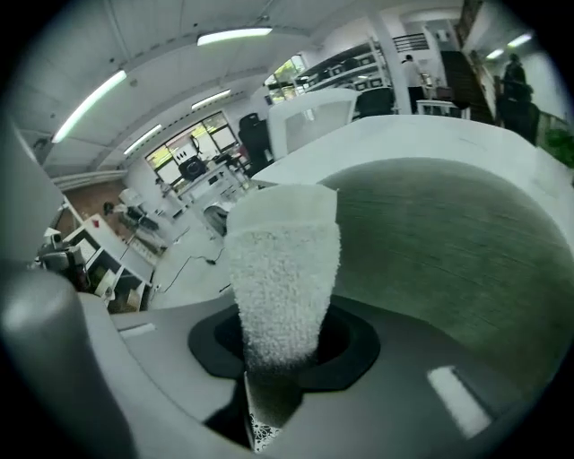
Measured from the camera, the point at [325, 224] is 3 inches away.
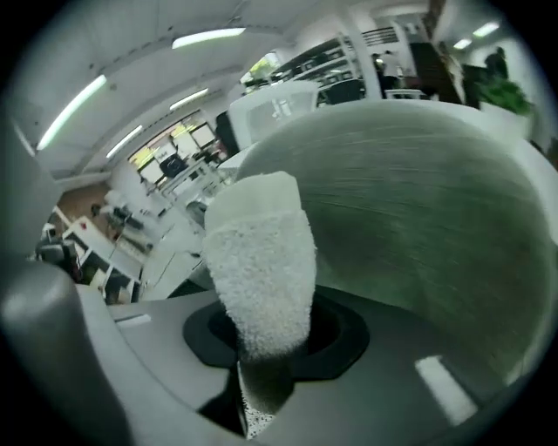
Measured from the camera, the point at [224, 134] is 57 inches away.
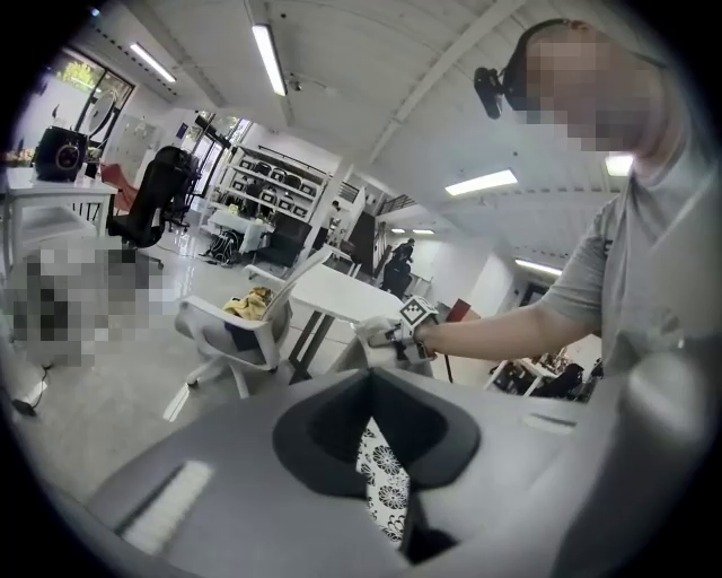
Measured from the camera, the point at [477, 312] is 153 inches away.
